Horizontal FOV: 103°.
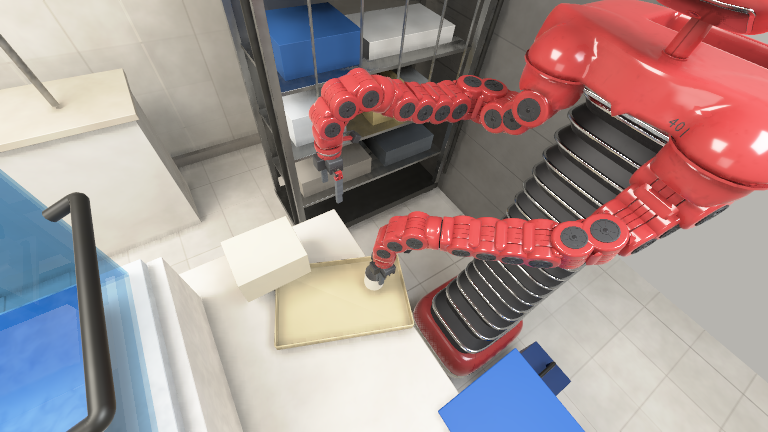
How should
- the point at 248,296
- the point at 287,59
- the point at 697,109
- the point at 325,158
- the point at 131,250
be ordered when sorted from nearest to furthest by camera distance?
the point at 697,109 < the point at 325,158 < the point at 248,296 < the point at 287,59 < the point at 131,250

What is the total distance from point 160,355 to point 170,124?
212.0cm

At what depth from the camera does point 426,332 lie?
5.484 ft

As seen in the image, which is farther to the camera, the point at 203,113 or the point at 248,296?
the point at 203,113

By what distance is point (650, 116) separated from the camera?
56.3 cm

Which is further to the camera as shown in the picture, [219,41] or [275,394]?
[219,41]

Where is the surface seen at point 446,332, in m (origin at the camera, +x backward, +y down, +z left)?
(-1.588, 0.596, -0.320)

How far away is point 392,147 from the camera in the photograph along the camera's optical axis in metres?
1.949

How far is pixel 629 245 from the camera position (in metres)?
0.622

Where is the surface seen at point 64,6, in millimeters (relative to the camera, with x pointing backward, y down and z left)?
(-1567, -1058, 1614)

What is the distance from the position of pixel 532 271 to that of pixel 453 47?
1151 millimetres

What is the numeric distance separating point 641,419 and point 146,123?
316.2 cm

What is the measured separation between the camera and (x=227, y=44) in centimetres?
207.7

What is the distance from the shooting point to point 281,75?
127.0 centimetres

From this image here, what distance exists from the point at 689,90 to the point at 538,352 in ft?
4.620

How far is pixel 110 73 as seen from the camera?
164.1 cm

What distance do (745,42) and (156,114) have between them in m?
2.785

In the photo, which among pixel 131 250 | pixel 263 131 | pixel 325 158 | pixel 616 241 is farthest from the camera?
pixel 131 250

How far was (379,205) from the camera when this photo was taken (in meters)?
2.195

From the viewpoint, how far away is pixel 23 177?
1.414 m

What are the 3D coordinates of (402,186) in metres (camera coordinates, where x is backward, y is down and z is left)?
(-2.326, -0.221, -0.139)

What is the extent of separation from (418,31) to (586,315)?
1950 mm

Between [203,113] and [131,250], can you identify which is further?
[203,113]
